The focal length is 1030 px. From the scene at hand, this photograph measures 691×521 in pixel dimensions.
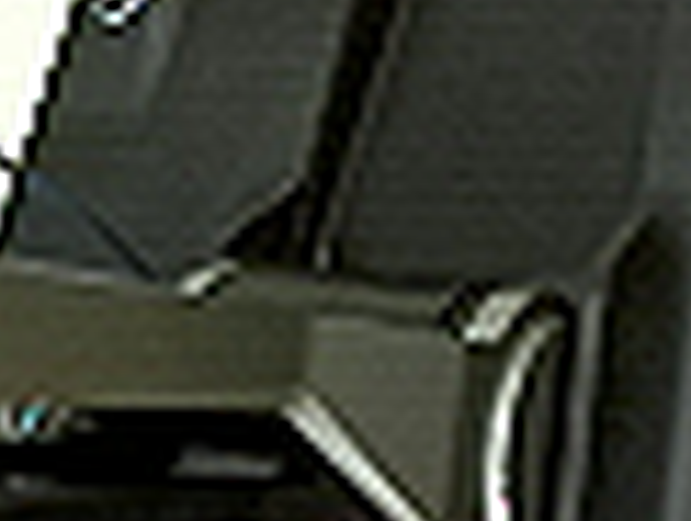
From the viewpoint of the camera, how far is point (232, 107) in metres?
0.610

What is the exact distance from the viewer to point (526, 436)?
390mm

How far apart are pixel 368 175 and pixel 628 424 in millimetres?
229

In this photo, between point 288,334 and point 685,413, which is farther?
point 685,413

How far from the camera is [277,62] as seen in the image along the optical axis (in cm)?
60.1

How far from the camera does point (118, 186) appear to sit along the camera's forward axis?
64.2 centimetres

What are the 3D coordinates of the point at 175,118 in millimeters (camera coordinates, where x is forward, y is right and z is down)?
(632, -95, -83)

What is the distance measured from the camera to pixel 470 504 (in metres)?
0.379

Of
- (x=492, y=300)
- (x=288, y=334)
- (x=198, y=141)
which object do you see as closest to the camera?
(x=288, y=334)

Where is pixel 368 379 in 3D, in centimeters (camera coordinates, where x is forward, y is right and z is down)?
(35.3, 0.9, 4.0)

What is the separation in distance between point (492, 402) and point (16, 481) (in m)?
0.156

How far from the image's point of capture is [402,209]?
0.561 meters

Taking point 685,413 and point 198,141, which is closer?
point 685,413

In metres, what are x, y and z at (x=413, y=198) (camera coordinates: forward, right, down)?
(0.559, 0.037, -0.034)

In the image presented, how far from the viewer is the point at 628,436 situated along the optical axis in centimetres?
41.6

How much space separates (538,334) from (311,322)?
3.93 inches

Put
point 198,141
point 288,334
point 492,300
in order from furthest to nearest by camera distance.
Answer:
1. point 198,141
2. point 492,300
3. point 288,334

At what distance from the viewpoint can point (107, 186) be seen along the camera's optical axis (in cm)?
64.8

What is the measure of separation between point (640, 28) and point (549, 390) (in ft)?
0.717

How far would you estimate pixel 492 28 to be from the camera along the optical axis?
57.0cm

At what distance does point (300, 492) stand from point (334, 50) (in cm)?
28.6

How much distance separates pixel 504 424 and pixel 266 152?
256 millimetres
